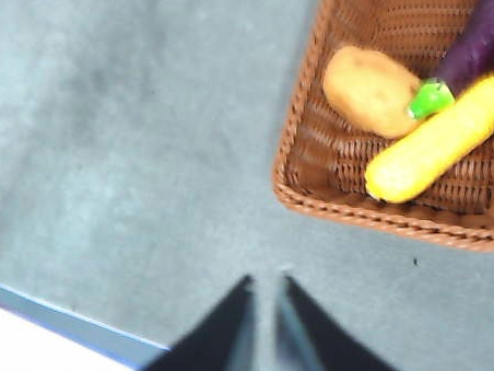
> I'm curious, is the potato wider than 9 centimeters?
No.
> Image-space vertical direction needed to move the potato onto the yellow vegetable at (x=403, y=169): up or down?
down
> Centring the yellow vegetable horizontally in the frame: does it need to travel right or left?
left
